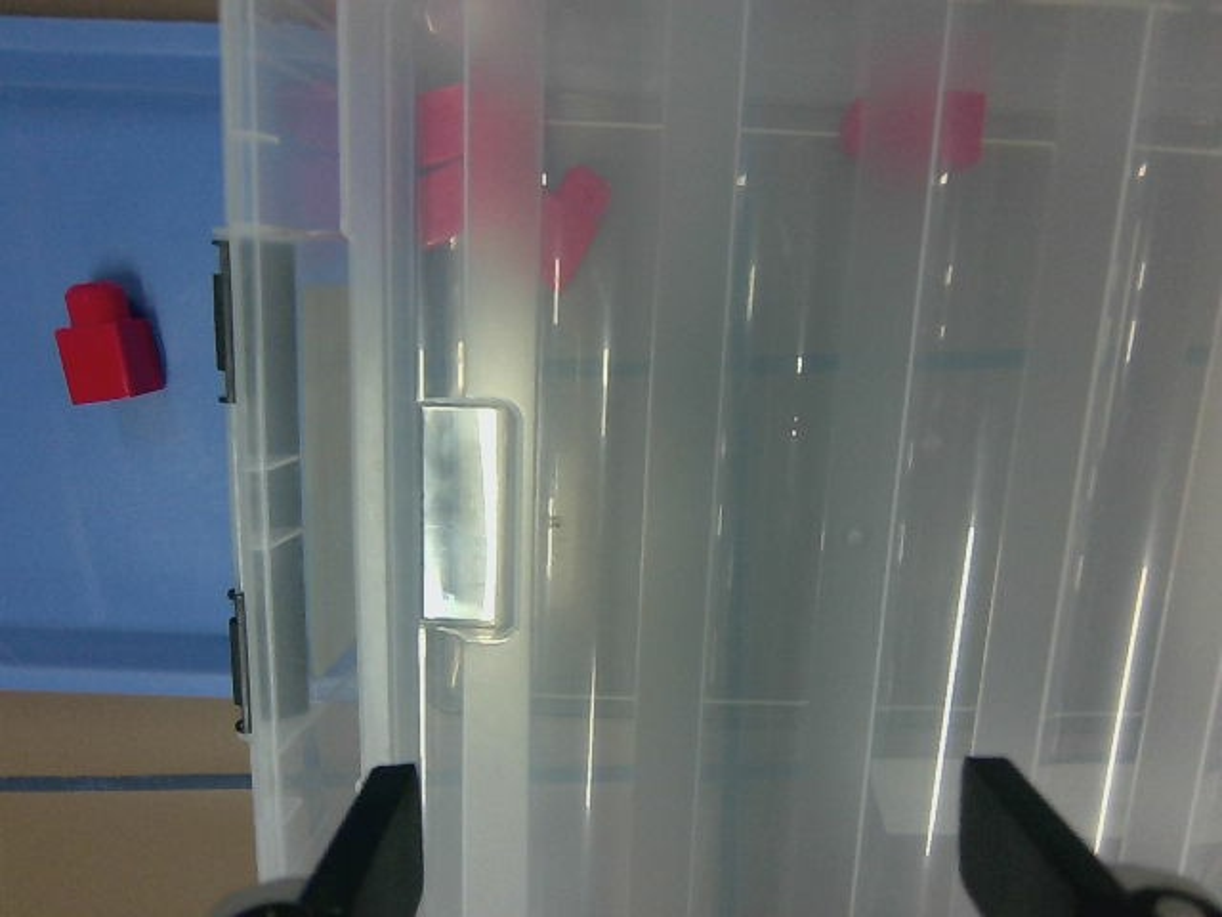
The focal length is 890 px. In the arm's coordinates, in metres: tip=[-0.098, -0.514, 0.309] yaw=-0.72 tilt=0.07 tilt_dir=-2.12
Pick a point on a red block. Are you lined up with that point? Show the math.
Red block: at (107, 348)
Going straight down, the gripper lands at: (636, 463)
Offset right in the picture: about -0.252 m
Offset up in the picture: about 0.069 m
Picture right, in the arm's axes = (cos(yaw), sin(yaw)) = (cos(-0.72), sin(-0.72)) = (0.752, -0.659)
Picture up, in the arm's axes = (-sin(yaw), cos(yaw)) = (0.659, 0.752)
Move = offset right * picture right + offset up * picture up = -0.252 * (0.752, -0.659) + 0.069 * (0.659, 0.752) = (-0.144, 0.218) m
Target = tip + move = (-0.098, -0.514) + (-0.144, 0.218) = (-0.242, -0.296) m
Distance to move = sqrt((-0.144)^2 + 0.218^2) = 0.261 m
Lined up (within 0.02 m)? 0.261 >= 0.02, so no
